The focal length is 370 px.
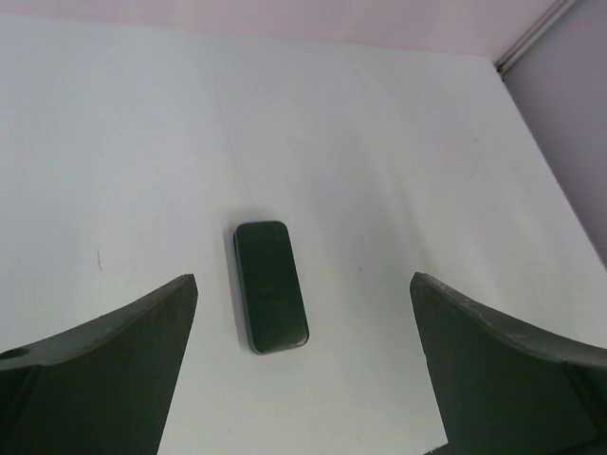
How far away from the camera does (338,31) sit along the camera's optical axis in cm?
69.6

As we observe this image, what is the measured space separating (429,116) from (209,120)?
16.70 inches

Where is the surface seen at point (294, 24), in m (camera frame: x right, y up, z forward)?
(-0.022, 0.367, 0.655)

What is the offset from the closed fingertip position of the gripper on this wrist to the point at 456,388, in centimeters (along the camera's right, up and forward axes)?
(4.5, -2.8, -4.3)

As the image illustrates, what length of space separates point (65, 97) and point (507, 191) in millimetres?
748

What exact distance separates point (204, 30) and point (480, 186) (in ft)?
1.84

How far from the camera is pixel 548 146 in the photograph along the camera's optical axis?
2.778 feet

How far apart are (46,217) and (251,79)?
1.205ft

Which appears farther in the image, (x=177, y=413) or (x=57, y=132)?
(x=57, y=132)

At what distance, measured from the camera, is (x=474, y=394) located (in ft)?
0.31

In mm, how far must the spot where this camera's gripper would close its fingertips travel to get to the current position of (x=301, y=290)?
318

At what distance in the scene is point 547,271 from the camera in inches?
25.63

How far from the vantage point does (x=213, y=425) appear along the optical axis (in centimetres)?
39.9

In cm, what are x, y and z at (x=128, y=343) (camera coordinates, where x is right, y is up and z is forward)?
(-4.5, -2.9, 9.3)

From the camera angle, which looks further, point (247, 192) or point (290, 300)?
point (247, 192)

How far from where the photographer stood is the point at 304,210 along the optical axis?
0.54 metres

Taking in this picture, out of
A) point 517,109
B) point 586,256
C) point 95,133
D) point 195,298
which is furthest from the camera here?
point 517,109

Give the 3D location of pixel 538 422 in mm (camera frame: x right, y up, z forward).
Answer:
(44, -36, 69)

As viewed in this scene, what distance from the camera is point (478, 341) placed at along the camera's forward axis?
92mm

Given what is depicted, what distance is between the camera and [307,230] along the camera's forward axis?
0.53 metres

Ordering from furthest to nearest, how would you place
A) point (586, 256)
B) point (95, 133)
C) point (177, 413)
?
1. point (586, 256)
2. point (95, 133)
3. point (177, 413)

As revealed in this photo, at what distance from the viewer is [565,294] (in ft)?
2.11

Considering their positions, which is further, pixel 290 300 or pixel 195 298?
pixel 290 300

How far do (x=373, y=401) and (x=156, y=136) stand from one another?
0.46 m

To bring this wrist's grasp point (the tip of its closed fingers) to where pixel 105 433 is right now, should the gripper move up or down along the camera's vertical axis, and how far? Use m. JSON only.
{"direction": "down", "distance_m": 0.028}

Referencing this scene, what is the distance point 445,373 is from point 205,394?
36.0 cm

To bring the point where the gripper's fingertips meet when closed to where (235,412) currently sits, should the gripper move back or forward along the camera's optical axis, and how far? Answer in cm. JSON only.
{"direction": "forward", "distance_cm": 26.2}
